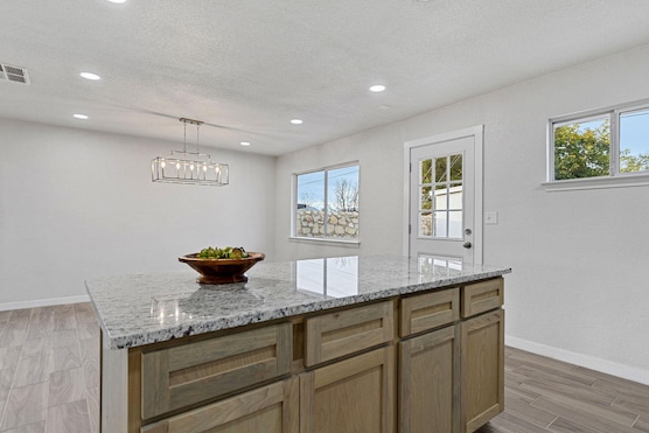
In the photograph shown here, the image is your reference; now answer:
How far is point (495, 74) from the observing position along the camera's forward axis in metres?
3.10

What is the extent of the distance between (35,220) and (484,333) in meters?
5.44

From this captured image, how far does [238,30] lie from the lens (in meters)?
2.41

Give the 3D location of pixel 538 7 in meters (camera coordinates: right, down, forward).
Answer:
(1.28, -1.25, 2.15)

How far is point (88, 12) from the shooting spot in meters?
2.19

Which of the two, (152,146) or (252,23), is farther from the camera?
(152,146)

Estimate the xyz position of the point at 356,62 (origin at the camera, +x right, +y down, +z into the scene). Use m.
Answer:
(0.26, -1.23, 2.87)

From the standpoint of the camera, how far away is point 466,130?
12.2ft

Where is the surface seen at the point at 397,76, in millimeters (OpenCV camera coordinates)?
(636, -1221, 3133)

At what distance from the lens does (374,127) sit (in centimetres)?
482

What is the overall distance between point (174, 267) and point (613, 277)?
5534 mm

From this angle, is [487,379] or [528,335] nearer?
[487,379]

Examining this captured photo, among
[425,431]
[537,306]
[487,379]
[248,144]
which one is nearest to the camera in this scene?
[425,431]

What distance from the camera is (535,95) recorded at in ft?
10.5

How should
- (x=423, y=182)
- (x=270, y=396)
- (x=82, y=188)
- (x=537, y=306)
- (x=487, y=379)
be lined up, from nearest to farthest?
(x=270, y=396), (x=487, y=379), (x=537, y=306), (x=423, y=182), (x=82, y=188)

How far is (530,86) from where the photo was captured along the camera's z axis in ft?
10.6

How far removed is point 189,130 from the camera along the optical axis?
4.97 metres

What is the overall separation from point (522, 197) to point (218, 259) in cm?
289

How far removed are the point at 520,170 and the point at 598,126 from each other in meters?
0.65

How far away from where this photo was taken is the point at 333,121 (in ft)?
15.0

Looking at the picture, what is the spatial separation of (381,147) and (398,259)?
261cm

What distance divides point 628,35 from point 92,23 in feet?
11.8

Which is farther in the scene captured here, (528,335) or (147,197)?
(147,197)
